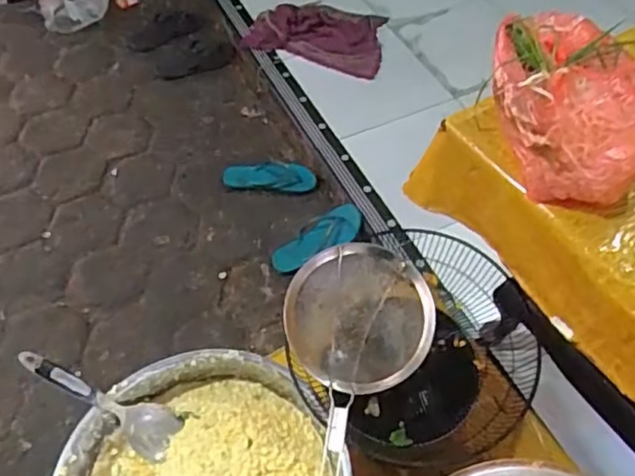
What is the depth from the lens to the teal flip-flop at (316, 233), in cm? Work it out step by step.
Edge pixels: (271, 263), (362, 215)
Real size across the line of sight ~ 26.0 cm
Size in pixels = sqrt((362 - 271)**2 + (263 - 215)**2) = 103 px
Focal length ~ 610 px
Distance from the camera = focal length * real size / size in pixels = 610 * 26.0 / 103 = 154.0 cm
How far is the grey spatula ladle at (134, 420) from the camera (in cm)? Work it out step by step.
Edge pixels: (21, 351), (163, 459)
Real size across the line of sight ~ 24.7 cm
Size in pixels = sqrt((163 - 21)**2 + (459 - 351)**2) = 178 px
Distance from the camera = focal length * real size / size in pixels = 610 * 24.7 / 178 = 84.6 cm
